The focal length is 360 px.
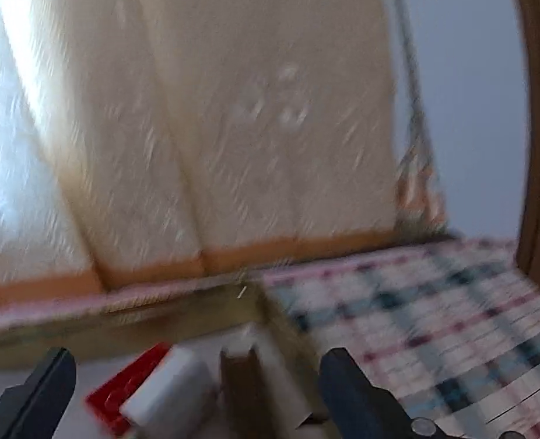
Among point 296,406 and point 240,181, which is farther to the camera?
point 240,181

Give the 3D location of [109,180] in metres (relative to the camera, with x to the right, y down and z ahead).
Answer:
(-0.135, -0.035, 0.283)

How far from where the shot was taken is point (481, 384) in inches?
7.35

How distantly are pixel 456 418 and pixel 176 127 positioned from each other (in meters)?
0.29

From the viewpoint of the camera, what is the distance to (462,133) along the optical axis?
16.46 inches

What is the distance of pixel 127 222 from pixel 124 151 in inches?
2.53

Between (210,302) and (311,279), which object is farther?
(311,279)

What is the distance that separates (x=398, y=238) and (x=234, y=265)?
184 mm

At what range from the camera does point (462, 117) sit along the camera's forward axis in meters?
0.41

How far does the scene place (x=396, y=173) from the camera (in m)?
0.35

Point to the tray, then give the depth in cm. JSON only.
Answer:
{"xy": [87, 337], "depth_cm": 21.5}

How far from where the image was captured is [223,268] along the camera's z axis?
341mm

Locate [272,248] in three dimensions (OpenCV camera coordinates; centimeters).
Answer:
(0.2, 2.8, 34.4)

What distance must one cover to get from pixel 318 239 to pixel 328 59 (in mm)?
171

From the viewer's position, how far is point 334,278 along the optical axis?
1.054ft

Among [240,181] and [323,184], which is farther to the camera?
[323,184]

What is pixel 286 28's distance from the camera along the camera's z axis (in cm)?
26.4

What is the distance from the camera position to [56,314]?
284mm
